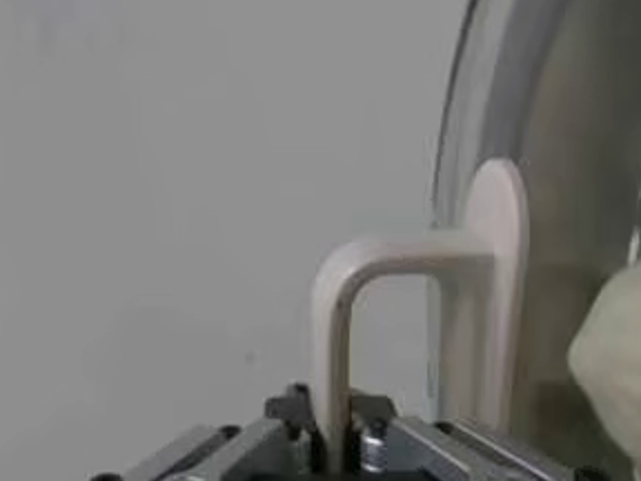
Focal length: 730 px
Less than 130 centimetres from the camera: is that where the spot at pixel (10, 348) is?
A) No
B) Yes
B)
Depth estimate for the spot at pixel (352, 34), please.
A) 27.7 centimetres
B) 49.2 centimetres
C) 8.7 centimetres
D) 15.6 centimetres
B)
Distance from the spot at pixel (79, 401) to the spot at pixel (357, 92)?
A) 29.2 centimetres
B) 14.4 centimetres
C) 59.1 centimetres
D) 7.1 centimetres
A)
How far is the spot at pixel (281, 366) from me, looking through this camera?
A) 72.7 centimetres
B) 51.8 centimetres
B)
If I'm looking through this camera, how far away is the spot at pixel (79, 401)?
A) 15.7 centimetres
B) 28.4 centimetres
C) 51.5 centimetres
C)
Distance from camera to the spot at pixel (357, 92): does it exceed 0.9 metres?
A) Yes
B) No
B)
